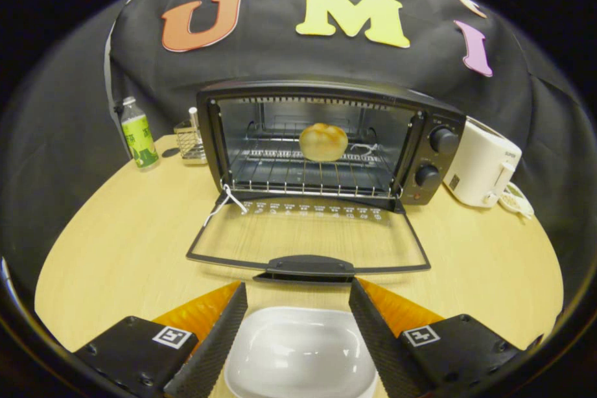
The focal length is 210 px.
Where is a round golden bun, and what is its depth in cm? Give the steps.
Position in the image: (323, 141)
Opposite edges: (299, 137), (346, 148)
Apparent size = sqrt((346 - 299)**2 + (148 - 137)**2) = 48 px
Real size ~ 6.6 cm
Depth = focal length * real size / apparent size = 210 * 6.6 / 48 = 28.9 cm
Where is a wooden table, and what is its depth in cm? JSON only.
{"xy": [124, 253], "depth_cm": 22.5}
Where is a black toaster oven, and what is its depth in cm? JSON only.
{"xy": [428, 155], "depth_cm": 22.7}
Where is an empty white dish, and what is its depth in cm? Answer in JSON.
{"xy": [299, 359], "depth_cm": 14.4}
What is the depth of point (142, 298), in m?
0.179
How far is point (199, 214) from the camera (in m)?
0.294
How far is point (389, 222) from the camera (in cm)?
29.1
